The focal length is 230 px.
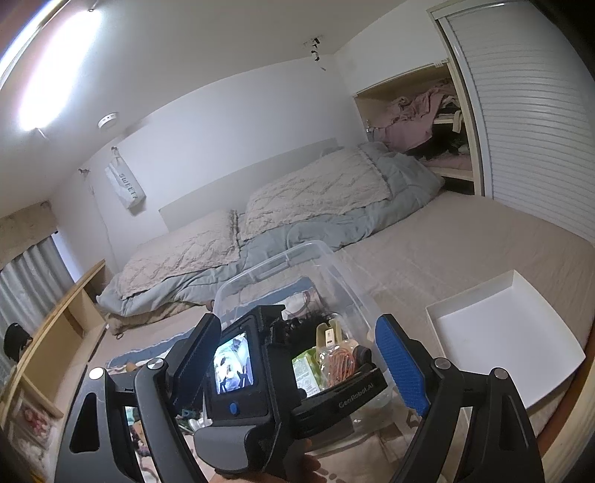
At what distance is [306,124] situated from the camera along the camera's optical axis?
4.029ft

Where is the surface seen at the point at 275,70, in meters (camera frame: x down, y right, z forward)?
(-1.102, -0.145, 1.040)

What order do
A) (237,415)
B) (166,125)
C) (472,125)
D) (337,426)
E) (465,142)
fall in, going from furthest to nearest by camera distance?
(166,125)
(465,142)
(472,125)
(337,426)
(237,415)

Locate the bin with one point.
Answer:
[335, 275]

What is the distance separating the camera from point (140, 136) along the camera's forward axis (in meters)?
0.963

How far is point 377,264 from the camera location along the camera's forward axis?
712 mm

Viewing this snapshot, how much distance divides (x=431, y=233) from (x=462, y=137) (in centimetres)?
61.1

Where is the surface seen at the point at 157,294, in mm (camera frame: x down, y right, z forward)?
(172, -617, 850)

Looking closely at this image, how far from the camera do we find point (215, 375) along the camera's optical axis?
0.165m

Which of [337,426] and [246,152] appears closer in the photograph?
[337,426]

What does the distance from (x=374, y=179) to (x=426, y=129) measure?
380 mm

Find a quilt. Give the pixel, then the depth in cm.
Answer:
(320,193), 97.1 cm

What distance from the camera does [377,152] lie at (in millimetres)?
1060

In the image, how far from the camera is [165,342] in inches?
28.47

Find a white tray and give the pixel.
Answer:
(528,308)

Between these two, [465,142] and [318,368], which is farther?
[465,142]

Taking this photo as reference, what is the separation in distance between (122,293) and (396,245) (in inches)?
48.13

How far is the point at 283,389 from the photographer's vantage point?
0.414 feet

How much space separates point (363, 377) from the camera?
0.151m

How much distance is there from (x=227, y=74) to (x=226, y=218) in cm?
86.1
